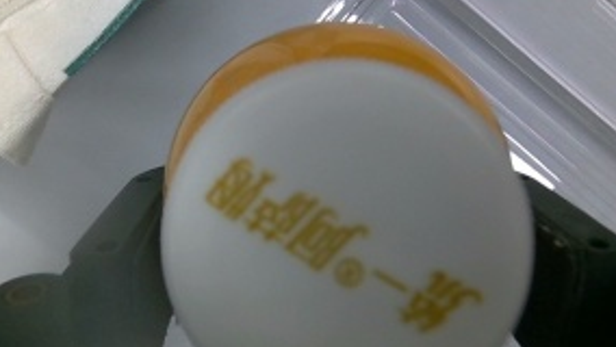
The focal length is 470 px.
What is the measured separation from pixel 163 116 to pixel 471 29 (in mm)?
169

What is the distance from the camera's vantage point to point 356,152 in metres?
0.065

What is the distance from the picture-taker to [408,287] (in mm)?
67

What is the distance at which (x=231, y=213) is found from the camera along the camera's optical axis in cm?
6.6

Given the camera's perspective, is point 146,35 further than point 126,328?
Yes

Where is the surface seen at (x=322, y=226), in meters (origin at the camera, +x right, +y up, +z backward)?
(0.002, -0.007, -0.066)

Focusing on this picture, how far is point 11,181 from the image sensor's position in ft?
0.870

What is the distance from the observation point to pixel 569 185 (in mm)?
248

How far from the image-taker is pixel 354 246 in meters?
0.066

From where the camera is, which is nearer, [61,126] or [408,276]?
[408,276]

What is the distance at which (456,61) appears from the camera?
0.246 m

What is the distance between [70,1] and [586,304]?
15.0 centimetres

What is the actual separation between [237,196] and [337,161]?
0.048 feet

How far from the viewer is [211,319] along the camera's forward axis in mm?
67

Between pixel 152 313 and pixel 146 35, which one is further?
pixel 146 35

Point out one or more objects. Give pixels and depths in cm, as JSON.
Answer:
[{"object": "white cap", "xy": [345, 241], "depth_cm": 6.6}]

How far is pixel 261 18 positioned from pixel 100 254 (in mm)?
203

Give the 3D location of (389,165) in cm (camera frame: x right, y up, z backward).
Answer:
(1.1, 0.1, -6.6)
